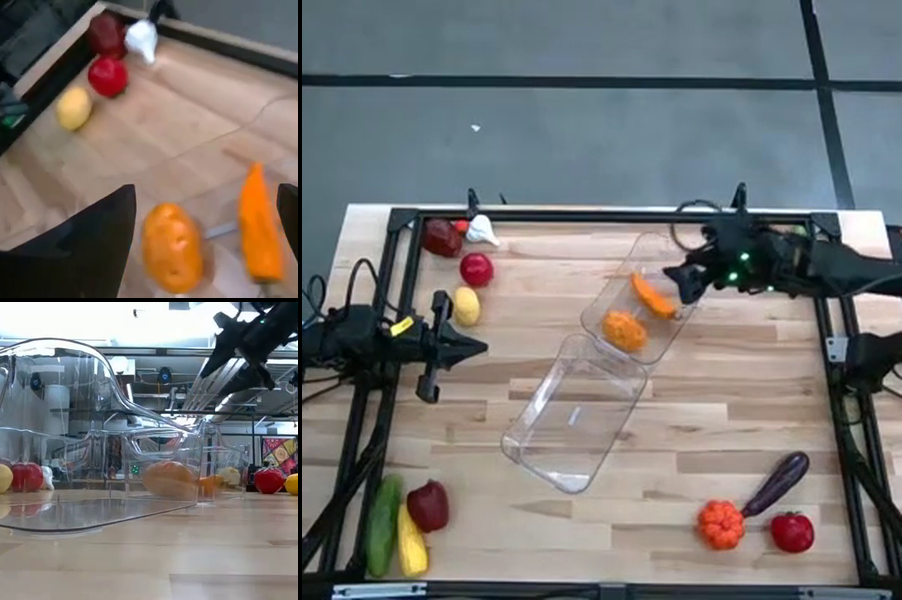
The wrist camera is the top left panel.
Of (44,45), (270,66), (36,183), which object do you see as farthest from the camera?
(44,45)

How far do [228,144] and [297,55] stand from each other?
0.17 metres

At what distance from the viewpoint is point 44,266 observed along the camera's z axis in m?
0.05

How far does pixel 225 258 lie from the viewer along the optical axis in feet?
0.95

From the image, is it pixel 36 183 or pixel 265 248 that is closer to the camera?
pixel 265 248

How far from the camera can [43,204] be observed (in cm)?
47.1

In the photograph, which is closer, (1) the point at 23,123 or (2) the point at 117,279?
(2) the point at 117,279

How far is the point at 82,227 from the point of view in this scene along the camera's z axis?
72 millimetres

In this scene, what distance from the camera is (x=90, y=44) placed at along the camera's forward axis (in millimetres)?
565

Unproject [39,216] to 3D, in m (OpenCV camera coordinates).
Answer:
(-0.176, 0.110, 0.462)

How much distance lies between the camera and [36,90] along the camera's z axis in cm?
63.3

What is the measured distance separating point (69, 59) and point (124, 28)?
0.511 feet

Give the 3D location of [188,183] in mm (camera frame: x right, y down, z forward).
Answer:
(54, 46, 357)

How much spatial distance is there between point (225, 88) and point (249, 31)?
1473mm

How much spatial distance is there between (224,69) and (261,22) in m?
1.48

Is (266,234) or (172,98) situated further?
(172,98)

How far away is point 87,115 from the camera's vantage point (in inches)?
19.90

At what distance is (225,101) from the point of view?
390mm

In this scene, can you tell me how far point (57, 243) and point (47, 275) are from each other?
13mm

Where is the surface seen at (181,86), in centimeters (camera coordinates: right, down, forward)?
(5.6, -10.5, 44.9)

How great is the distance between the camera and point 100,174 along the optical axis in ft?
1.45

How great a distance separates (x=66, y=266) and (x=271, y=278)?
0.784 feet

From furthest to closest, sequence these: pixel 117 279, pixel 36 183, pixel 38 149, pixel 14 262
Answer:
pixel 38 149, pixel 36 183, pixel 117 279, pixel 14 262
